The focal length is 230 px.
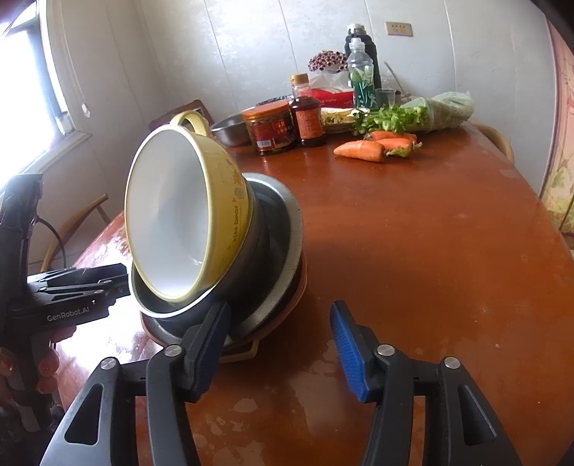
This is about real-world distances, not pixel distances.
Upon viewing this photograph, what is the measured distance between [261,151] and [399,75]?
0.897 metres

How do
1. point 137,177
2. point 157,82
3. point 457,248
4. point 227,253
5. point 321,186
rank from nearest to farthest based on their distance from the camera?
1. point 227,253
2. point 137,177
3. point 457,248
4. point 321,186
5. point 157,82

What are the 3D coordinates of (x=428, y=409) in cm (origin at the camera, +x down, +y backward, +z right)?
(6.3, -5.4, 5.2)

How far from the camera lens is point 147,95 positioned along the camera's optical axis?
1.053 meters

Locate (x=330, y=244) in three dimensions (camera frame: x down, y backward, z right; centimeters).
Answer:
(1.2, -23.1, 4.3)

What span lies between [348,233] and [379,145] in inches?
7.24

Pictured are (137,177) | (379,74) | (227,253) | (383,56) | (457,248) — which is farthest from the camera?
(383,56)

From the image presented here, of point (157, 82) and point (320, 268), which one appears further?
point (157, 82)

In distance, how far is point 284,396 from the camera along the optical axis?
0.425 ft

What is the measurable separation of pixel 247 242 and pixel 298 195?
20.3cm

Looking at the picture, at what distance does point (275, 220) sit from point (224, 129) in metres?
0.462

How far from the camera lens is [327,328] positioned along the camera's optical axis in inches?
6.47

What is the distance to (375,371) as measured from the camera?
6.7cm

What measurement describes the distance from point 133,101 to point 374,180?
4.583 feet

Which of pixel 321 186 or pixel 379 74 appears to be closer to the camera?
pixel 321 186

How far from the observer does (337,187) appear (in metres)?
0.310

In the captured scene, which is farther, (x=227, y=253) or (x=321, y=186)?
(x=321, y=186)

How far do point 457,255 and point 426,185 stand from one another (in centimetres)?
13.2

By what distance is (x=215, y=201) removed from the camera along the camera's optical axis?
103mm

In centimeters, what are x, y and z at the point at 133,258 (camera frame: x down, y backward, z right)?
(1.8, -15.2, -11.9)

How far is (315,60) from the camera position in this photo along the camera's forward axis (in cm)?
80.6

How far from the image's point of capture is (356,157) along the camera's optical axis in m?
0.362

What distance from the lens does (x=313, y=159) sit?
0.397 meters
